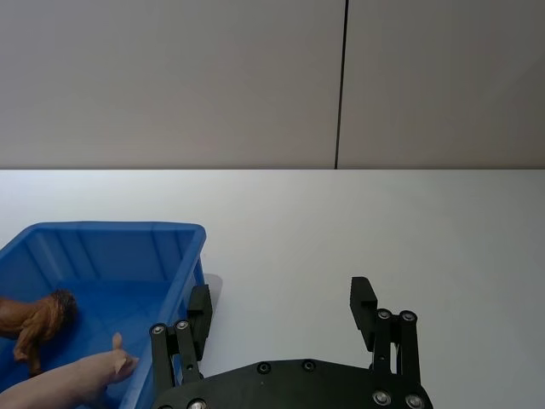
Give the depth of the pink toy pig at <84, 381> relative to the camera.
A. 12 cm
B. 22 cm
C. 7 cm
B.
